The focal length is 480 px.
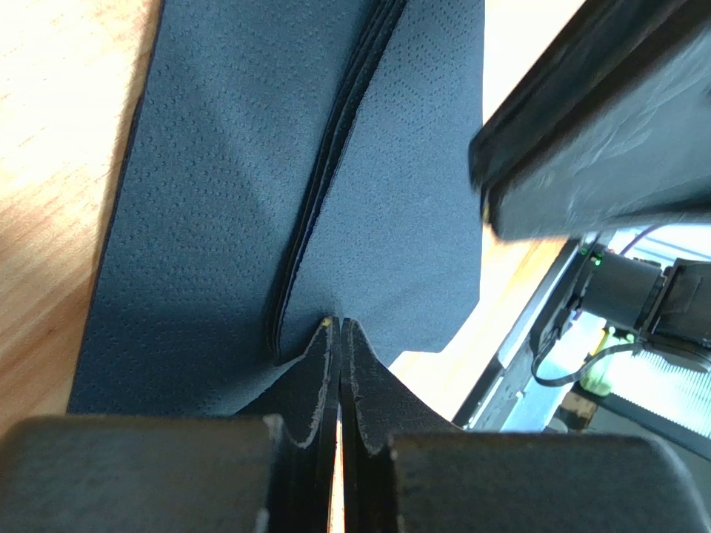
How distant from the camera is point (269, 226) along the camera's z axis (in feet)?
0.37

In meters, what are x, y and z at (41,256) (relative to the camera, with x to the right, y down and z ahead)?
(-0.050, -0.002, 0.075)

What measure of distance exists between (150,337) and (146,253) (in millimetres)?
19

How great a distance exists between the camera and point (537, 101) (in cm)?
8.7

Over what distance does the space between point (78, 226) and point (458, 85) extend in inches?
4.78

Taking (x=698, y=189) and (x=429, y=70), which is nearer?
(x=698, y=189)

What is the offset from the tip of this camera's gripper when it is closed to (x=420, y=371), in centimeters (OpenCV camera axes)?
(3.7, 3.3, 9.3)

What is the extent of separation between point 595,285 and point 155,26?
456 mm

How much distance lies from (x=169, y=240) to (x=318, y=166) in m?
0.04

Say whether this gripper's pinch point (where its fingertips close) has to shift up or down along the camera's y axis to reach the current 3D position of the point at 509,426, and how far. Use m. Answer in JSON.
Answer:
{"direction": "down", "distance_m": 0.143}

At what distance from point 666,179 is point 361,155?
0.234 ft

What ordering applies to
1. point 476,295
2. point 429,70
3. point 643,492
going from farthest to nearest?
point 476,295, point 429,70, point 643,492

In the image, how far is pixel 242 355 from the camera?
0.406ft

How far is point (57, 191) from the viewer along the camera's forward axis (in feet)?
0.24

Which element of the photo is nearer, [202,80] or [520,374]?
[202,80]

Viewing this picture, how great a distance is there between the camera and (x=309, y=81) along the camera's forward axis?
4.16 inches

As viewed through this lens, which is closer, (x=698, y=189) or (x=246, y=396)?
(x=698, y=189)

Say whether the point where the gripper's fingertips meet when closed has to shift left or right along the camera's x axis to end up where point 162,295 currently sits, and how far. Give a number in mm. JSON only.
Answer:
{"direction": "left", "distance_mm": 34}

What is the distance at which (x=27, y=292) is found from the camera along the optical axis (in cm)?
7.5

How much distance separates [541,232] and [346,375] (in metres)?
0.05

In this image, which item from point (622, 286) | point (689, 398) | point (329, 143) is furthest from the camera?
point (689, 398)

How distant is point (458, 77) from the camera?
15.3 centimetres

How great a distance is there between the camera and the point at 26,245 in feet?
0.24

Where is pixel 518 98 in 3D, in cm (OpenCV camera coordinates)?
(3.0, -3.1, 8.9)

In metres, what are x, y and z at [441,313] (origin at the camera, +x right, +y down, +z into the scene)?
(0.039, 0.022, 0.222)

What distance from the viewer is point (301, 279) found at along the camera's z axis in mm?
129

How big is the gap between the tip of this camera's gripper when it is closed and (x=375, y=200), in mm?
42
